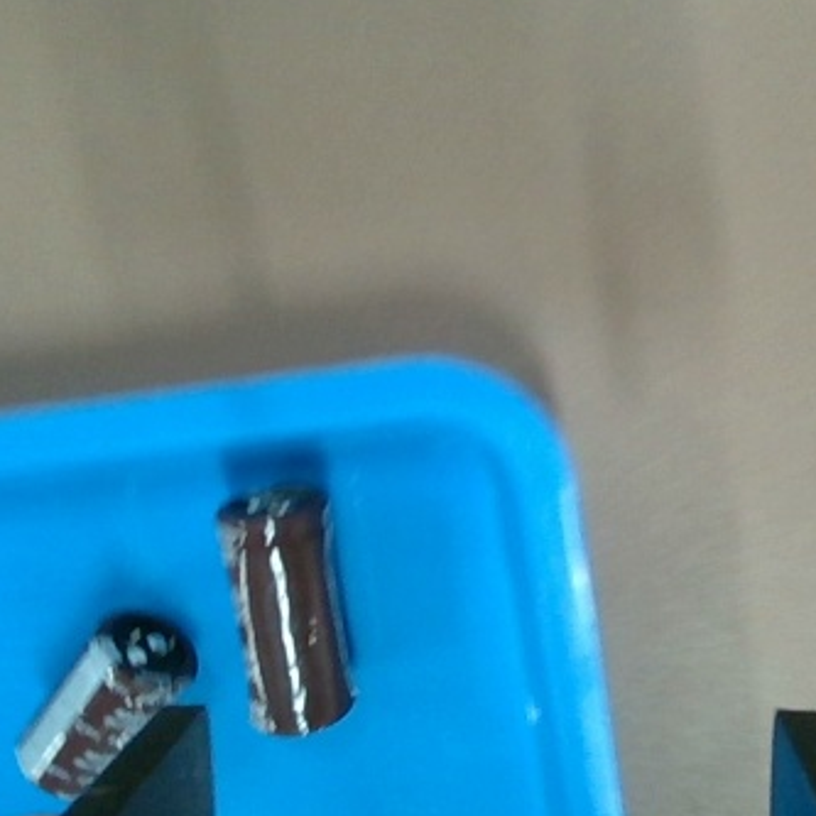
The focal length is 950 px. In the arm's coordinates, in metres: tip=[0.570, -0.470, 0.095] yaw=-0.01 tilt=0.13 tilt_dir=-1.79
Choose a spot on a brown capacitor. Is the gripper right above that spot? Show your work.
Brown capacitor: at (287, 608)
Going straight down, the gripper lands at: (520, 571)
Error right in the image ~ -0.059 m
Error up in the image ~ -0.007 m
Image right, in the arm's axes = (cos(yaw), sin(yaw)) = (cos(-0.01), sin(-0.01)) = (1.000, -0.010)
Image up, in the arm's axes = (-sin(yaw), cos(yaw)) = (0.010, 1.000)
Move = error right * image right + error up * image up = -0.059 * (1.000, -0.010) + (-0.007) * (0.010, 1.000) = (-0.059, -0.006) m
Goal = tip + move = (0.570, -0.470) + (-0.059, -0.006) = (0.511, -0.476) m
Distance to move = sqrt((-0.059)**2 + (-0.006)**2) = 0.059 m
Lined up (within 0.02 m)? 0.059 >= 0.02, so no
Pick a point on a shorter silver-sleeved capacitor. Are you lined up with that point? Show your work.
Shorter silver-sleeved capacitor: at (106, 704)
Going straight down, the gripper lands at: (520, 571)
Error right in the image ~ -0.117 m
Error up in the image ~ -0.041 m
Image right, in the arm's axes = (cos(yaw), sin(yaw)) = (cos(-0.01), sin(-0.01)) = (1.000, -0.010)
Image up, in the arm's axes = (-sin(yaw), cos(yaw)) = (0.010, 1.000)
Move = error right * image right + error up * image up = -0.117 * (1.000, -0.010) + (-0.041) * (0.010, 1.000) = (-0.117, -0.040) m
Goal = tip + move = (0.570, -0.470) + (-0.117, -0.040) = (0.453, -0.510) m
Distance to move = sqrt((-0.117)**2 + (-0.040)**2) = 0.124 m
Lined up (within 0.02 m)? 0.124 >= 0.02, so no
